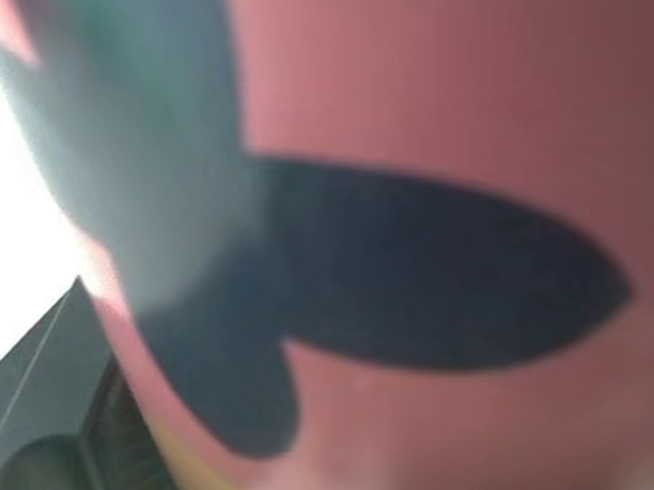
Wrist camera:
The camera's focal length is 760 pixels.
* **the spot at pixel (468, 439) camera depth:** 0.071 m.
* **distance camera to the spot at pixel (139, 458):** 0.069 m.
* **lens-to-spot at pixel (606, 344) distance:** 0.062 m.
* **the spot at pixel (356, 373) z distance from camera:** 0.068 m.
